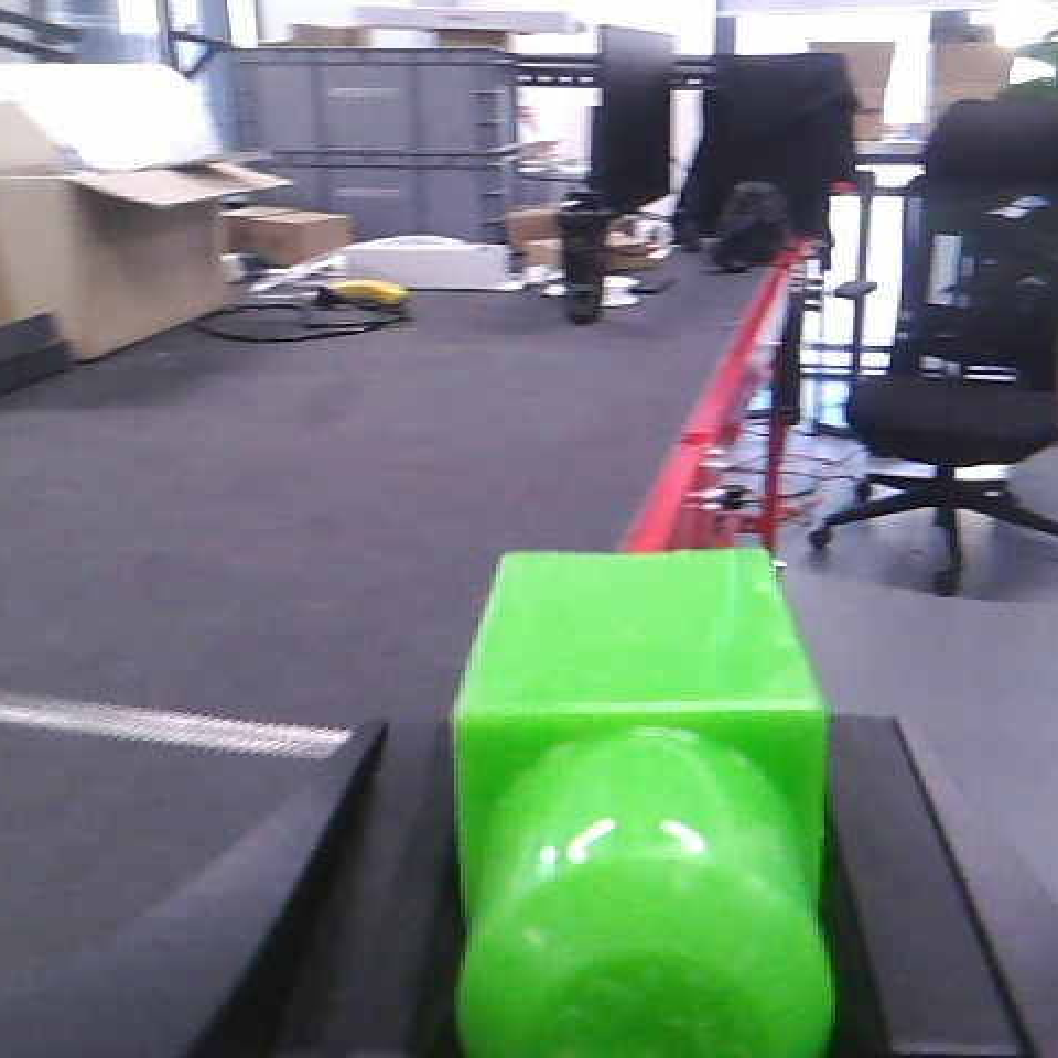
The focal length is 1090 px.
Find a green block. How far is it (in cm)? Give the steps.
Pixel: (635, 638)
Edge pixels: (457, 806), (825, 802)
Span in pixels = sqrt((825 - 457)^2 + (806 - 802)^2) = 368 px
Physical span ≈ 3.2 cm
Depth = focal length * physical span / span in pixels = 1090 * 3.2 / 368 = 9.5 cm
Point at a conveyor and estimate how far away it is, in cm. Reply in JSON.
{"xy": [270, 483], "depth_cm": 107.8}
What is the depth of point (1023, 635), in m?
2.228
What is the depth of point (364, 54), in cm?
229.2
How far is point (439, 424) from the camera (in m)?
1.256
